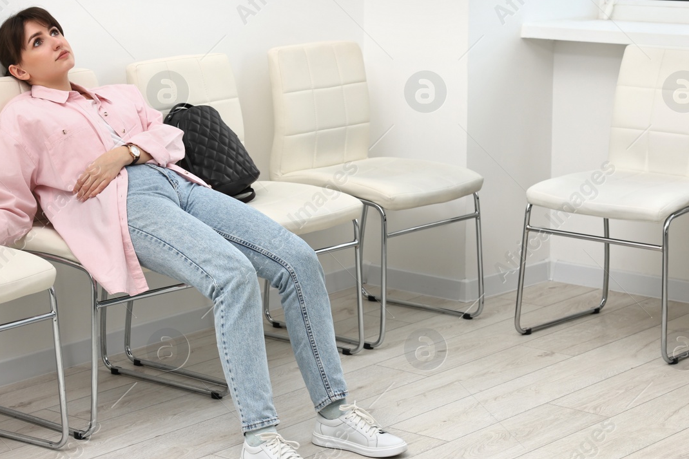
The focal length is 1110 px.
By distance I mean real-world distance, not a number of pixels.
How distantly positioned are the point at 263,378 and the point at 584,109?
1907 millimetres

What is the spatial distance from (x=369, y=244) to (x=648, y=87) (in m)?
1.11

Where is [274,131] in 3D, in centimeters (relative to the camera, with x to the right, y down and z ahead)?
(-22, -31, 348)

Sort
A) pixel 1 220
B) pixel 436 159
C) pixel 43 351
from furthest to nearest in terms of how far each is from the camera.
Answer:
1. pixel 436 159
2. pixel 43 351
3. pixel 1 220

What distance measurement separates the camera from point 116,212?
2.53 meters

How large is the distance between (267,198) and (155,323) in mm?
608

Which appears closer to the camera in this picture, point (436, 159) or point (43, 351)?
point (43, 351)

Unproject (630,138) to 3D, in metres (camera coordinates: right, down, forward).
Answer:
(0.87, -0.28, 3.42)

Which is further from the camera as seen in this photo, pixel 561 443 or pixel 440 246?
pixel 440 246

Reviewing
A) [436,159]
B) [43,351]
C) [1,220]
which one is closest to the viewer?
[1,220]

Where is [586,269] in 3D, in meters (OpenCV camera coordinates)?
(0.84, 0.14, 3.90)

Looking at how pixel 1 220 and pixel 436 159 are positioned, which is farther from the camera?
pixel 436 159

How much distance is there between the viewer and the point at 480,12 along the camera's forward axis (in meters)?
3.61

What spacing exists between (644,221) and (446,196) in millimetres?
587

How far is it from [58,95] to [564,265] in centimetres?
202

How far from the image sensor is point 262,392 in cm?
238

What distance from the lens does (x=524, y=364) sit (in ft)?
10.2

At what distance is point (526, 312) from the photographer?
3.62 metres

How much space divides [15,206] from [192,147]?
1.59 feet

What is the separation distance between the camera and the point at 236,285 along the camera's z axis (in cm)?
239

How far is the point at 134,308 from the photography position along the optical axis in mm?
3258

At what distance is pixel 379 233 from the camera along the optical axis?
12.8ft

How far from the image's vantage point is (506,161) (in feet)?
12.4
